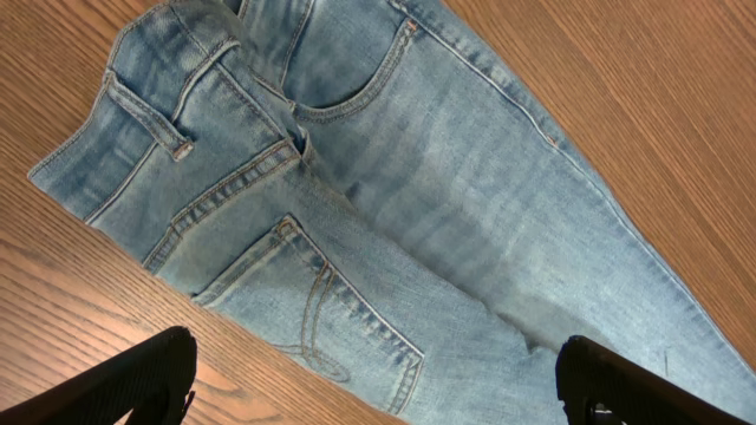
Need depth of the back pocket near [281, 291] from the camera. [centimeters] No need to be exact.
=> 21 centimetres.
The denim near [468, 263]: how far in front of the fingers, along the direction the hand points? [centimeters] No need to be exact.
=> 20 centimetres.
Before grasping the back pocket near [281, 291], should you move the gripper right?
=> No.
How far left or right of the fingertips is the denim near [468, 263]? [centimeters] No need to be exact.
=> 7 centimetres to the right.
